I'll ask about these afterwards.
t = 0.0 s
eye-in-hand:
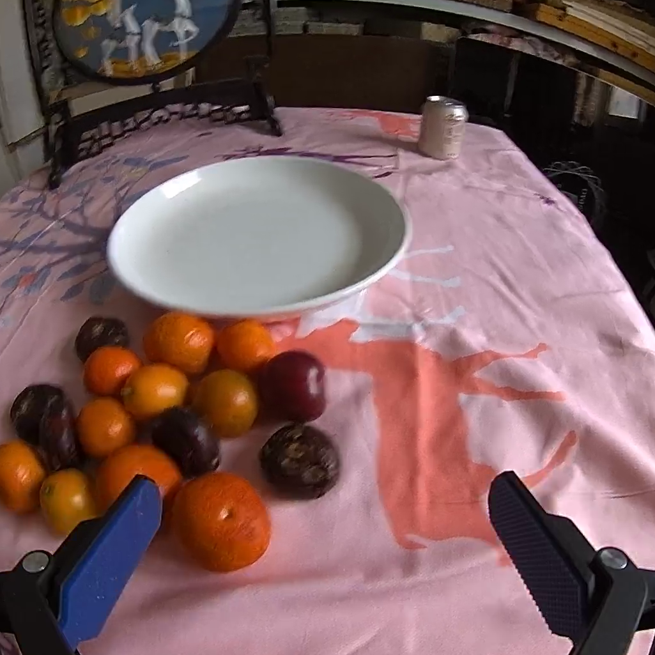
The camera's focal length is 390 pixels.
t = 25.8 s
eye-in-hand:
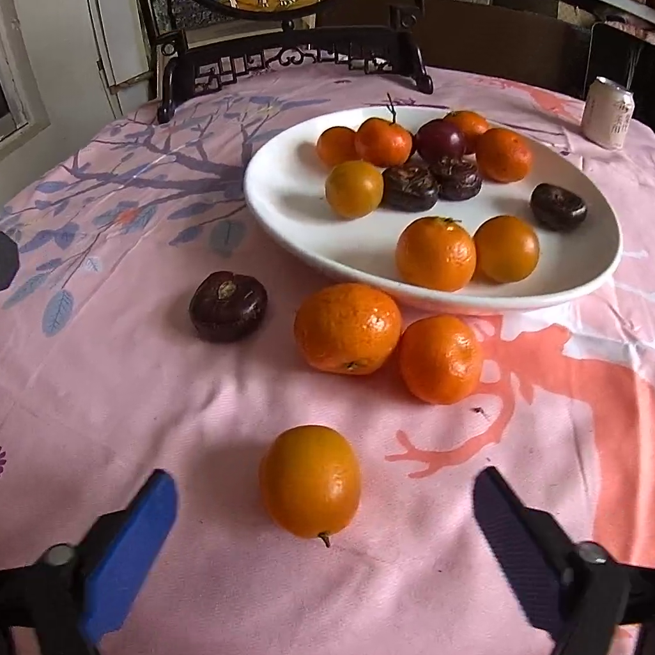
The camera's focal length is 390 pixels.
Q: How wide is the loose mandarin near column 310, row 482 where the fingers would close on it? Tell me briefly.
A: Just about 3.6 cm.
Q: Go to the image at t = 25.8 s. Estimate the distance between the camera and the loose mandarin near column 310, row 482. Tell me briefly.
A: About 12.1 cm from the camera.
